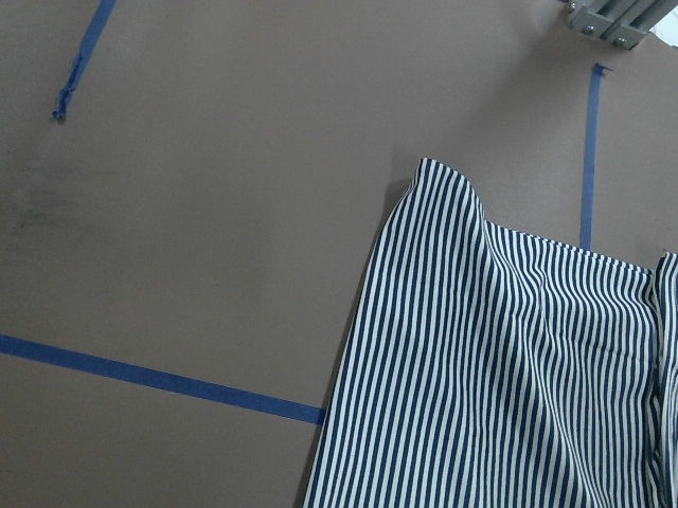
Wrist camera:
The spot at x=593, y=399 is how far from the camera? Reply in plain English. 0.352m or so.
From the viewpoint of this shot, is the spot at x=232, y=283 under 0.61m away? yep
how far apart the spot at x=232, y=283 and the spot at x=372, y=428
Reply in plain English. 0.130m or so.
